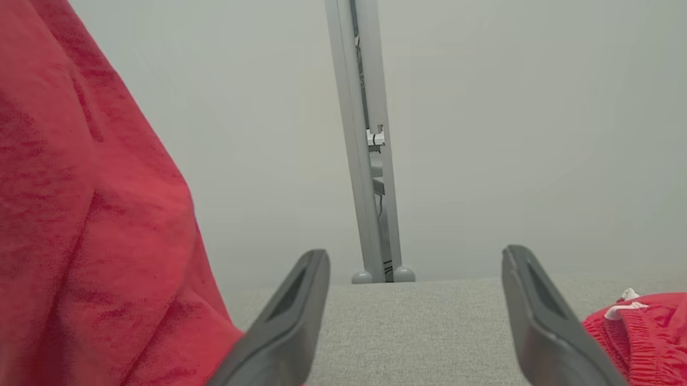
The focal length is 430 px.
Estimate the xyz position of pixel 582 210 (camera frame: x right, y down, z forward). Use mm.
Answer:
(387, 30, 646)

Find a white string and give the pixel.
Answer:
[623, 305]

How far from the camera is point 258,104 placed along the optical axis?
70.4 centimetres

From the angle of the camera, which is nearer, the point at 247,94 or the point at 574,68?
the point at 574,68

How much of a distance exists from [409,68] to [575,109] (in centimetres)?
26.1

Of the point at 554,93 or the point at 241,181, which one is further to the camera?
the point at 241,181

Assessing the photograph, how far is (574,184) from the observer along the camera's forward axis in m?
0.636

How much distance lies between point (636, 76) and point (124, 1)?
2.545 ft

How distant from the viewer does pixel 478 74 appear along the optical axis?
2.041 ft

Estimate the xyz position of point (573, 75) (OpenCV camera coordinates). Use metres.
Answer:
(0.340, -0.176, 0.588)

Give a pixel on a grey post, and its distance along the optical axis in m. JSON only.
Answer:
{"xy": [351, 91], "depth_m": 0.673}

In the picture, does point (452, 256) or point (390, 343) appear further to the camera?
point (452, 256)

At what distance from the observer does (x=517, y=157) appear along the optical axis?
64.6 cm

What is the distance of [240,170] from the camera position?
0.744 meters

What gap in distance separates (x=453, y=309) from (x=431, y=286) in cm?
5.5

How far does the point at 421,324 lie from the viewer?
38.7 centimetres

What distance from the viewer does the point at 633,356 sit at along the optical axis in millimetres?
237

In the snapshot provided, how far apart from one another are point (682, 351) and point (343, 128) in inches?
21.25

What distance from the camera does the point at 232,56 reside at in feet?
2.259
